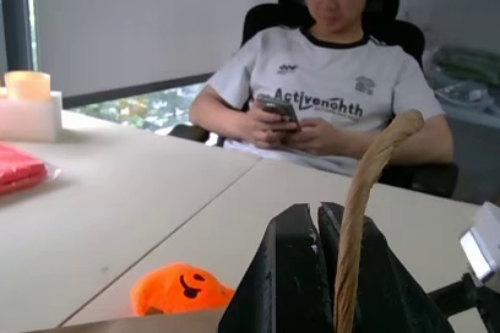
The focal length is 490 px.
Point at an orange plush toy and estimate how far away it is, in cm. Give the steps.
Position in the image: (175, 287)
Edge pixels: (130, 294), (218, 282)
Apparent size = sqrt((218 - 130)^2 + (294 - 282)^2) = 89 px
True size ≈ 6.9 cm
Distance from the camera = focal length * true size / apparent size = 490 * 6.9 / 89 = 38.0 cm
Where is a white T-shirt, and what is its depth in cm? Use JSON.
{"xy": [360, 83], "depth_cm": 103.3}
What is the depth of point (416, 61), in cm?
107.3
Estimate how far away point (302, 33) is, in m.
1.060
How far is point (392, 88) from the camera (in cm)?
104.6
